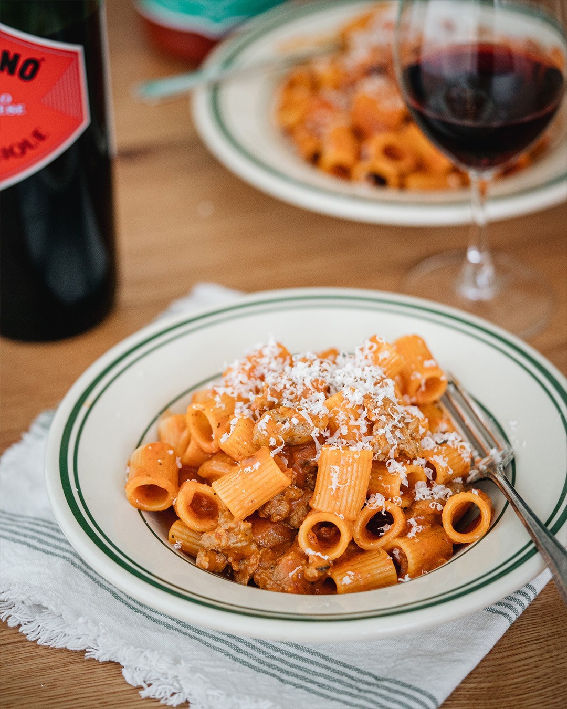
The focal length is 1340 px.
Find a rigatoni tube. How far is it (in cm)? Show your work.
Location: (251, 483)
Opposite edges: (224, 503), (277, 465)
Apparent size = √((277 - 224)² + (503 - 465)²) = 65 px
True size ≈ 2.5 cm
Depth = focal length · true size / apparent size = 1340 · 2.5 / 65 = 51.5 cm
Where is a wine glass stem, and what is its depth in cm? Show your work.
Location: (478, 248)
Opposite edges: (477, 299), (480, 173)
Apparent size = √((480 - 477)² + (299 - 173)²) = 126 px
True size ≈ 6.8 cm
Depth = focal length · true size / apparent size = 1340 · 6.8 / 126 = 72.3 cm
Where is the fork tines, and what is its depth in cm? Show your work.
Location: (475, 424)
Opposite edges: (447, 388), (505, 464)
Apparent size = √((505 - 447)² + (464 - 388)²) = 96 px
True size ≈ 4.1 cm
Depth = focal length · true size / apparent size = 1340 · 4.1 / 96 = 57.2 cm
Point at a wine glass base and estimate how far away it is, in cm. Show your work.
Location: (506, 301)
Opposite edges: (409, 272), (552, 308)
Apparent size = √((552 - 409)² + (308 - 272)²) = 147 px
True size ≈ 7.9 cm
Depth = focal length · true size / apparent size = 1340 · 7.9 / 147 = 72.0 cm
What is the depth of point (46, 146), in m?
0.618
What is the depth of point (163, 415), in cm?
58.2
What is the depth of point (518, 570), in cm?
47.9
